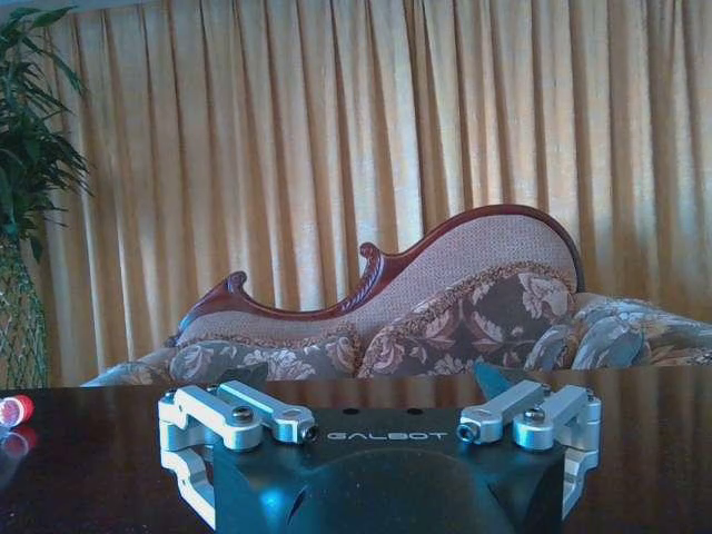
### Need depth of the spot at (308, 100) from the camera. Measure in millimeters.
Roughly 2257 mm

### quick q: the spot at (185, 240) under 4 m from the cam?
Yes

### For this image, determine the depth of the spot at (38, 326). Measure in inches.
Roughly 75.3 in

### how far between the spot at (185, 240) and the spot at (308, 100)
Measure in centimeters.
Roughly 100.9 cm

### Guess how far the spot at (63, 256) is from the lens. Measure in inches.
Roughly 97.0 in

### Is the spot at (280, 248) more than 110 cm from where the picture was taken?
Yes

